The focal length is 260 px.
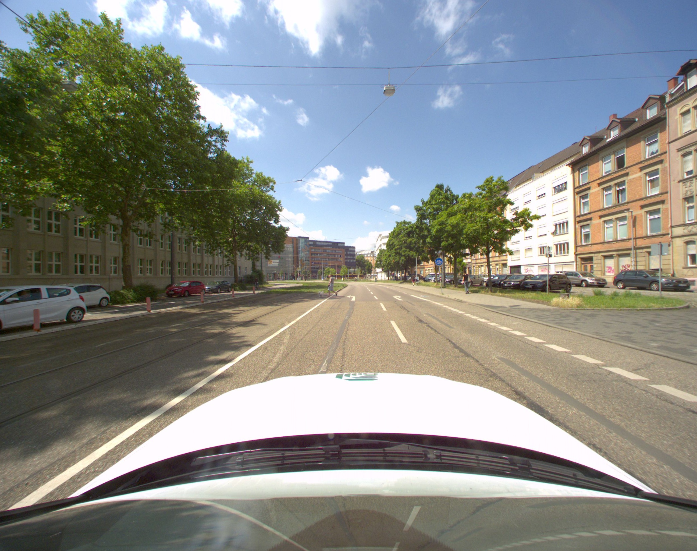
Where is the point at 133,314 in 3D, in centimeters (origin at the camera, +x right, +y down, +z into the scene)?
(-1007, 185, 1196)

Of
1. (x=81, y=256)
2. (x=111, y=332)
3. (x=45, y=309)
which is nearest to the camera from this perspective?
(x=111, y=332)

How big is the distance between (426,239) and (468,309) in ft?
50.1

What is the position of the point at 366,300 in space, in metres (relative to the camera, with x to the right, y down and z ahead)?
(0.85, 1.65, 16.50)

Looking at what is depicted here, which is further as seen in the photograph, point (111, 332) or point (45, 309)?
point (45, 309)

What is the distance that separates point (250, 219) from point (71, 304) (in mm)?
24413

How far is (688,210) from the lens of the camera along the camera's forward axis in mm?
21227

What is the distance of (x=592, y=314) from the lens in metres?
10.1

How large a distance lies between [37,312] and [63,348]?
2.94 meters

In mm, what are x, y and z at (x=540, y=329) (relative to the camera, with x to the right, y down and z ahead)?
(5465, 1618, 7634)

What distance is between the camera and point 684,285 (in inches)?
746

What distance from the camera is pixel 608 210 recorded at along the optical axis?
90.7 ft

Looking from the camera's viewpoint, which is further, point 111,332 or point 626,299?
point 626,299

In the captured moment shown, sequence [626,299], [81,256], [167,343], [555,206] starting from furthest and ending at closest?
[555,206] > [81,256] > [626,299] > [167,343]

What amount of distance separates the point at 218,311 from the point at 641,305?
1904 cm

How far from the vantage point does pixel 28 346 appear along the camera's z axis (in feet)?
21.0

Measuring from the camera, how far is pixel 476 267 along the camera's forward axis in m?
57.3

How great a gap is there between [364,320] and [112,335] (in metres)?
7.60

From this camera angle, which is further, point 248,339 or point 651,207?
point 651,207

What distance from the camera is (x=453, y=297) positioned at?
710 inches

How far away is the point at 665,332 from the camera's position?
693 cm

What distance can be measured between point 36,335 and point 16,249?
2092 cm

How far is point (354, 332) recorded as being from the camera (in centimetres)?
737
